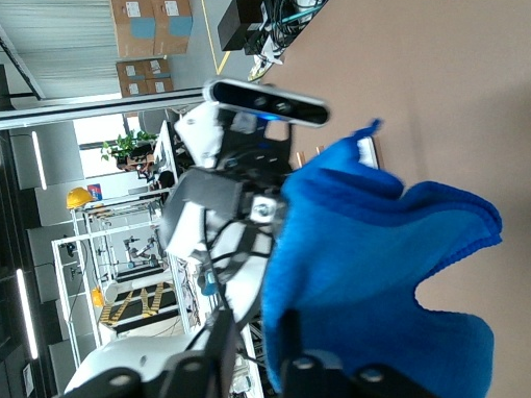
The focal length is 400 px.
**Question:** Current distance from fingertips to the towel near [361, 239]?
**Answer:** About 5.8 centimeters straight-line.

